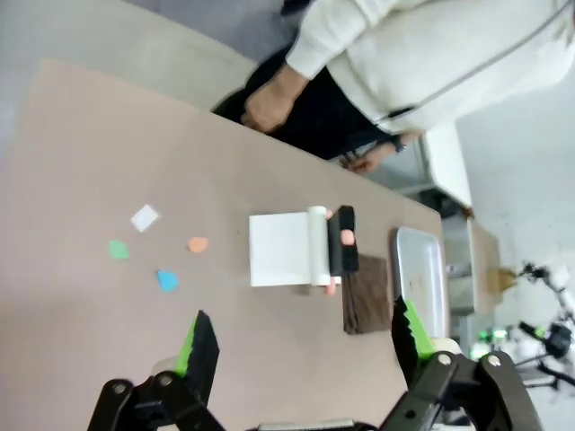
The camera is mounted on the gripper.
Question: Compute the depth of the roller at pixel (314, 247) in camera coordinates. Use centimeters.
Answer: 43.2 cm

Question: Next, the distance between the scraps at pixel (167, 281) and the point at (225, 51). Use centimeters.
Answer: 172.3 cm

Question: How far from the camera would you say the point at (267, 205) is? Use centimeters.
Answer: 49.7 cm

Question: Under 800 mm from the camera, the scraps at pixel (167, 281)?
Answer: Yes

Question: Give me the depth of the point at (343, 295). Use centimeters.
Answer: 59.9 cm

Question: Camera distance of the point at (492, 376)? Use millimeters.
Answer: 83 mm

